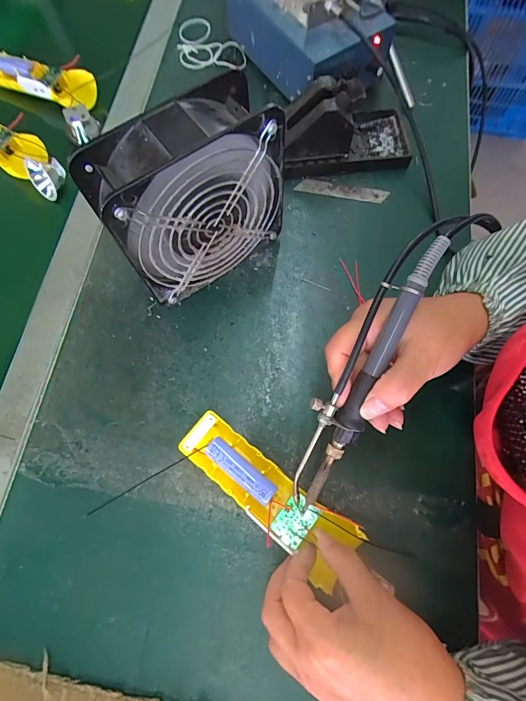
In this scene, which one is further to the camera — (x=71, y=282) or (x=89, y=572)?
(x=71, y=282)

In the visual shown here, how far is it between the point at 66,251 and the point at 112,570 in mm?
314

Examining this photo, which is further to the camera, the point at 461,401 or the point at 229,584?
the point at 461,401

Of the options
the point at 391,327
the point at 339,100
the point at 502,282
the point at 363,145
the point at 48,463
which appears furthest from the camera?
the point at 363,145

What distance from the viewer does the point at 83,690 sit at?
0.854 ft

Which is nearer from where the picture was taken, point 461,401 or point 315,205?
point 461,401

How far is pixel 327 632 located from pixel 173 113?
13.35 inches

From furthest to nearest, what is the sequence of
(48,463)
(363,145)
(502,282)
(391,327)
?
1. (363,145)
2. (48,463)
3. (502,282)
4. (391,327)

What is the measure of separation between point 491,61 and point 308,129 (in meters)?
1.252

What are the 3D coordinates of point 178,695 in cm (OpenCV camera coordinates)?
(-6.3, 25.6, 26.4)

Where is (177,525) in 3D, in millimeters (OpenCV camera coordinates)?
(-71, 147, 299)

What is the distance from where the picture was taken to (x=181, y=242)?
11.39 inches

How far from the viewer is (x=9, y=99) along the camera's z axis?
0.488 meters

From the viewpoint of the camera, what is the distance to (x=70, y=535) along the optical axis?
299 mm

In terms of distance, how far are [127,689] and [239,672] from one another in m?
0.083

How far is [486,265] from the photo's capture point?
263 mm

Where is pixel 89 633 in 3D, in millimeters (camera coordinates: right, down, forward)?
(-134, 218, 274)

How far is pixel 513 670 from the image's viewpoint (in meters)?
0.208

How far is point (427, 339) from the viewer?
0.231m

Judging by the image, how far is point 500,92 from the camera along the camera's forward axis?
1255 mm

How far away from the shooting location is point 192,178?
244 millimetres

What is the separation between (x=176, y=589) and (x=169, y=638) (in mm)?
32

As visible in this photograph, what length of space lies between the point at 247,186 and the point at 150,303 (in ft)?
0.499
